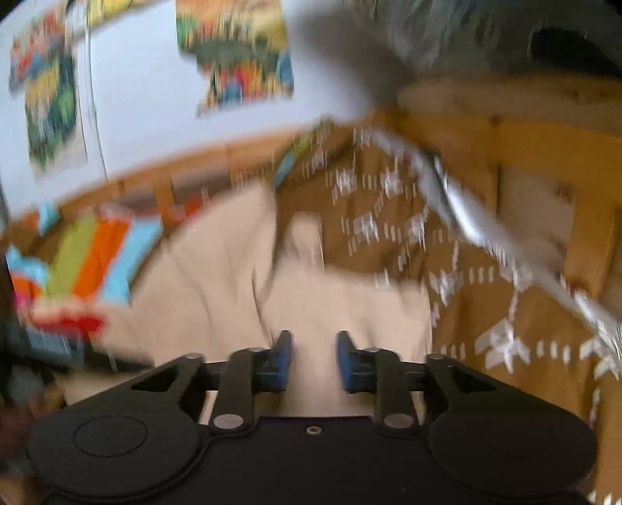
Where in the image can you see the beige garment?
[241, 280]

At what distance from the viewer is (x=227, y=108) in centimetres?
58.8

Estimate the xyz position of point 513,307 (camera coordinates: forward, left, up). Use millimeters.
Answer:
(155, -128, -26)

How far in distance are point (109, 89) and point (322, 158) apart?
639 mm

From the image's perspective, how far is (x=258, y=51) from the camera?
530 mm

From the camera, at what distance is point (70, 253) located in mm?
463

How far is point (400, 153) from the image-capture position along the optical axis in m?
0.428

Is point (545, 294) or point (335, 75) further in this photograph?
point (335, 75)

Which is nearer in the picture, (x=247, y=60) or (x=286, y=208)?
(x=286, y=208)

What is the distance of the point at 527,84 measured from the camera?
20.5 centimetres

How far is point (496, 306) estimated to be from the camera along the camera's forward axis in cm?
16.7

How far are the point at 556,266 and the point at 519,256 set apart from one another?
72 mm

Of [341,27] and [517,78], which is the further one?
[341,27]

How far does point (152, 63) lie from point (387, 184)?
2.183 feet

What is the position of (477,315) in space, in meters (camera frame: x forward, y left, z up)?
(0.173, -0.110, -0.032)

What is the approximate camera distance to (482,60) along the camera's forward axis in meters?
0.218

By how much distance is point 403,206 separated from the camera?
1.116ft

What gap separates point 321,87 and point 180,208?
0.432 meters
